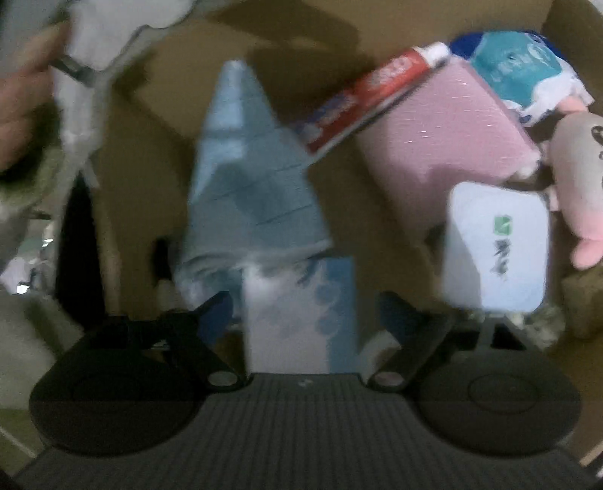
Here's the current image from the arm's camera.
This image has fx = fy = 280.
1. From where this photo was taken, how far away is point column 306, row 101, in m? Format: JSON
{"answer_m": 0.185}
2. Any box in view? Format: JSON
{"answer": true}
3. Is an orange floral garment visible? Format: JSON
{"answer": false}
